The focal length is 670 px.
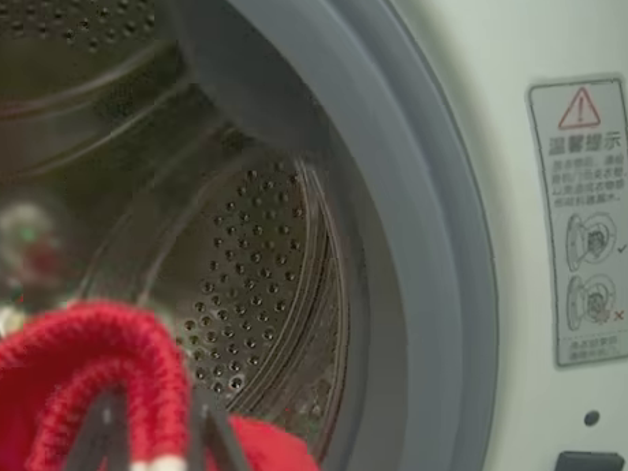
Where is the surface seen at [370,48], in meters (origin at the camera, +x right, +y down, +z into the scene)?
(0.012, -0.044, 0.176)

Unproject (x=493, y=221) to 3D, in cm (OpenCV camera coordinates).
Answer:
(4.7, -0.3, 19.6)

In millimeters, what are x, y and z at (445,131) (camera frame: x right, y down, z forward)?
(32, -25, 185)

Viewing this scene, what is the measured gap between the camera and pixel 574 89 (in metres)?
0.19

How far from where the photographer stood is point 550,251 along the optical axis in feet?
0.66

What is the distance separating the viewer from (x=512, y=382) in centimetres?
20.9

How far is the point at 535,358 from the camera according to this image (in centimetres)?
20.8

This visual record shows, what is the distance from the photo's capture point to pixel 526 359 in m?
0.21

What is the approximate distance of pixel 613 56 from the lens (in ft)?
0.63

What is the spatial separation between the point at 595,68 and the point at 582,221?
0.126 ft

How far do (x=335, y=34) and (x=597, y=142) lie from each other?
0.250 ft

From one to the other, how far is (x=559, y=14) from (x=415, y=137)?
4.3cm

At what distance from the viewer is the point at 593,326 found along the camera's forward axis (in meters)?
0.21

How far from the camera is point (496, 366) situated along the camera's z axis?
20.6 centimetres

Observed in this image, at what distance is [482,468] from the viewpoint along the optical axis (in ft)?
0.70
